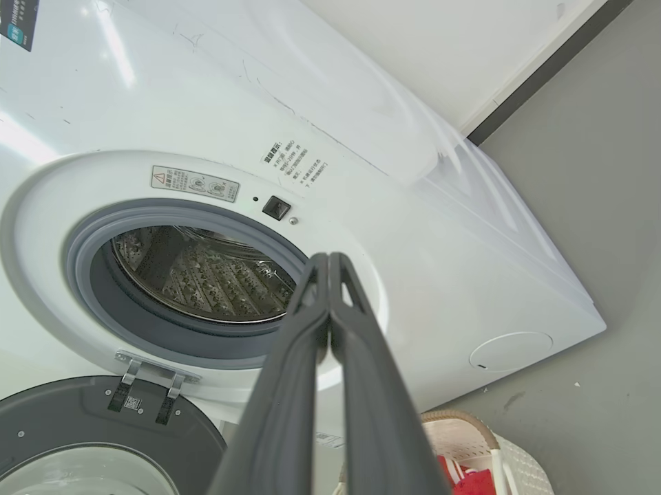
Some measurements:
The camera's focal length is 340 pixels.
Of the surface at x=65, y=261 and the surface at x=185, y=112, the one nearer the lens is the surface at x=185, y=112.
The surface at x=102, y=195 appears at a camera distance of 33.0 cm.
Looking through the camera, the surface at x=200, y=174 is about 31.3 cm away.
The distance from the camera to the surface at x=309, y=216 is 34.2 cm.
